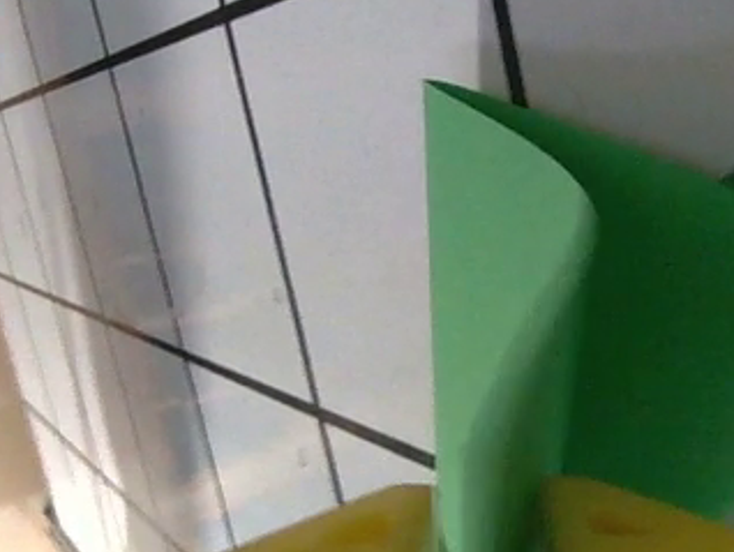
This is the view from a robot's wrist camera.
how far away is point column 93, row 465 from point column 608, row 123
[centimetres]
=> About 46.6 centimetres
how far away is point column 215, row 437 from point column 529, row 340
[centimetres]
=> About 20.7 centimetres
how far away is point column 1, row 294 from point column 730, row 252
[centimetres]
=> About 61.9 centimetres
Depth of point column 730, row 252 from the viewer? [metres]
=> About 0.103 metres
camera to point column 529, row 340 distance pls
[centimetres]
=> About 12.8 centimetres
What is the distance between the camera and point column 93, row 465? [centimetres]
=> About 53.1 centimetres
